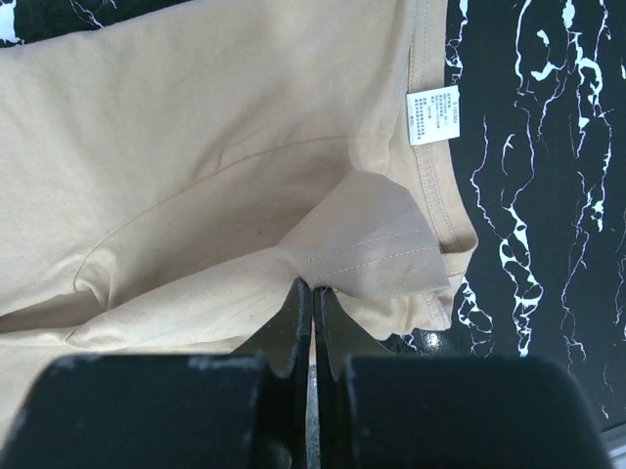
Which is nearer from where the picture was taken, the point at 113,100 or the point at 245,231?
the point at 113,100

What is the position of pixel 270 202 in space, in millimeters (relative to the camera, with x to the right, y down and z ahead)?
(-29, -22, 236)

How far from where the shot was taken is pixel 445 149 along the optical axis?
0.812ft

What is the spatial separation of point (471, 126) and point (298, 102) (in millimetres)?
115

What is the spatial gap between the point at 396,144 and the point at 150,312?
0.177 meters

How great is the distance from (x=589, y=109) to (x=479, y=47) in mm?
97

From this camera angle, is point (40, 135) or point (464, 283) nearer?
point (40, 135)

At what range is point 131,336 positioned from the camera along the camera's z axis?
0.223 meters

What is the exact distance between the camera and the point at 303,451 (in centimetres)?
7.2

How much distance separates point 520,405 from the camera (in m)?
0.032

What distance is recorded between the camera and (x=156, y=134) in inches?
8.29

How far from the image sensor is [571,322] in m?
0.329

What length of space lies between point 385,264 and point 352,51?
0.429 feet

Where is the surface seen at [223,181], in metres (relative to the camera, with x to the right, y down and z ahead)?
(-0.055, -0.034, 0.224)

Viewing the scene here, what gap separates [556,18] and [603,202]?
14.2 centimetres

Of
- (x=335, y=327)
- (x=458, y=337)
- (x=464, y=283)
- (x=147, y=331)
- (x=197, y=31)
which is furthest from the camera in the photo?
(x=458, y=337)

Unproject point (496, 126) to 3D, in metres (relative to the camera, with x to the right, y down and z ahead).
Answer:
(0.119, -0.074, 0.252)

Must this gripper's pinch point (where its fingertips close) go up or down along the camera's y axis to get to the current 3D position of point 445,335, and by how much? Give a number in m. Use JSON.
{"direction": "down", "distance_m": 0.058}

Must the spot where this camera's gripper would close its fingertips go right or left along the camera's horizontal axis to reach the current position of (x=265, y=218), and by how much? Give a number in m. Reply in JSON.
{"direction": "left", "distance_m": 0.030}

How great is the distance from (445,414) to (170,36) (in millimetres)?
222

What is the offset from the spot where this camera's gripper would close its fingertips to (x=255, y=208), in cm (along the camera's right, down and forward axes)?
(-3.6, -3.8, 8.6)

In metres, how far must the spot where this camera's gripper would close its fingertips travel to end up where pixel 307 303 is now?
0.032

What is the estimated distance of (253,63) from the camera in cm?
21.0

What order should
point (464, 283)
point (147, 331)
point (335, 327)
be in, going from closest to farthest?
point (335, 327) < point (147, 331) < point (464, 283)

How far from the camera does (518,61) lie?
0.239 meters

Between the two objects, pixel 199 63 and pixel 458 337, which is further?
pixel 458 337

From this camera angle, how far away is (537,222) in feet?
0.934
